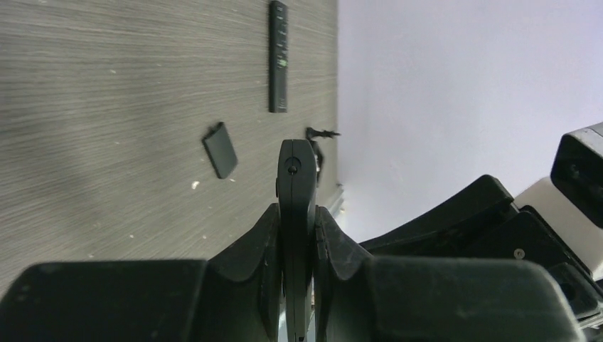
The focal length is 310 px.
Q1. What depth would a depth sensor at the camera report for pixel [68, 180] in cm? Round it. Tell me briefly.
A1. Pixel [68, 180] is at a depth of 21 centimetres.

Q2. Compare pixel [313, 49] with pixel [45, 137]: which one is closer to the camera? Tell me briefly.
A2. Pixel [313, 49] and pixel [45, 137] differ in depth, and the closer of them is pixel [45, 137].

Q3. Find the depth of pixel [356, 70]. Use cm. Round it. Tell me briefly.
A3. The camera is separated from pixel [356, 70] by 75 centimetres.

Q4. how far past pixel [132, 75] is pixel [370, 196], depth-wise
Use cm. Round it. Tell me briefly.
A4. Pixel [370, 196] is more remote from the camera than pixel [132, 75] by 59 centimetres.

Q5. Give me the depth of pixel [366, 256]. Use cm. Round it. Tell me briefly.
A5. The camera sees pixel [366, 256] at a depth of 8 centimetres.

